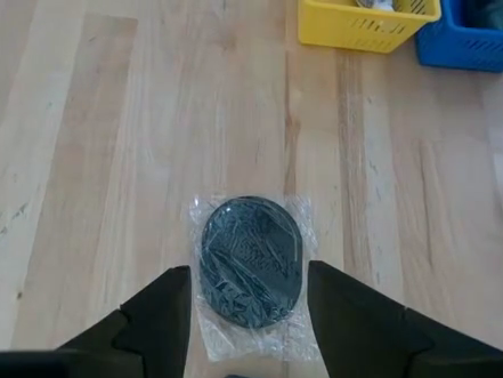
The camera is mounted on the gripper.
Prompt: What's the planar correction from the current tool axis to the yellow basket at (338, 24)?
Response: 9.4 cm to the right, then 9.6 cm up

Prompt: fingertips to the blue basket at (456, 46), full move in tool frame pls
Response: 19.6 cm to the right, then 8.0 cm up, then 24.3 cm forward

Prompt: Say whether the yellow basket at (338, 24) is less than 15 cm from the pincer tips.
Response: nope

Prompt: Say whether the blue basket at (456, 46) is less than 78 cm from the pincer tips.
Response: yep

